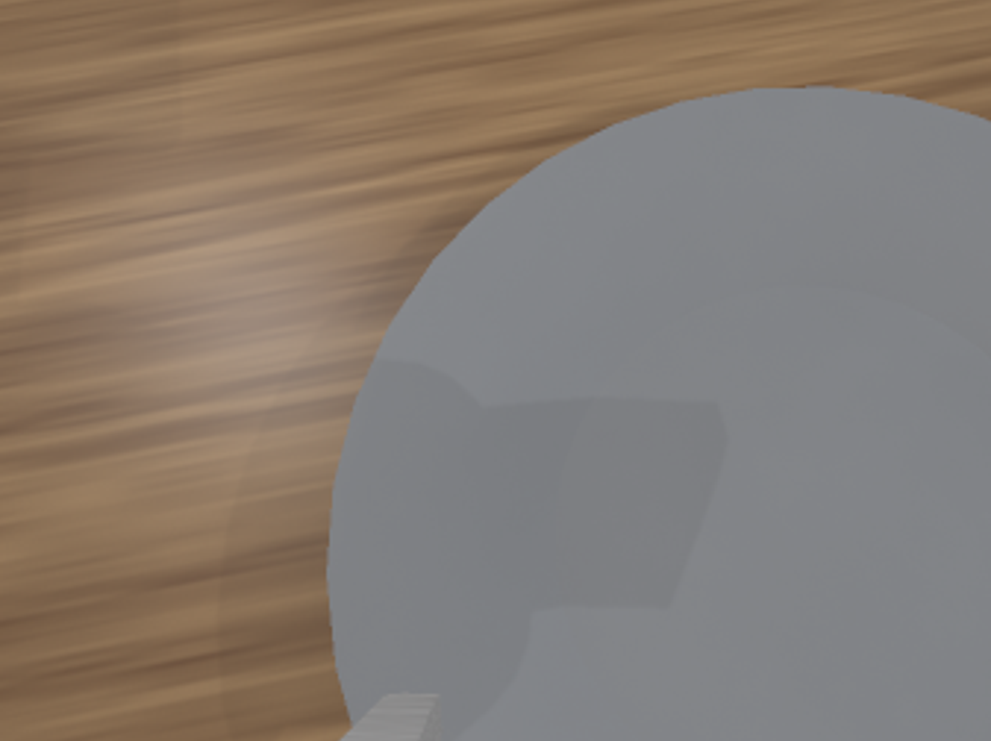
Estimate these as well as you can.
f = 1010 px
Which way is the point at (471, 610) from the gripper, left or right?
Left, I think.

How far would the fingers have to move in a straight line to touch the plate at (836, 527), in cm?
10.7 centimeters.

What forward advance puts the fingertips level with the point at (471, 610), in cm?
I'd say 8.0 centimeters.

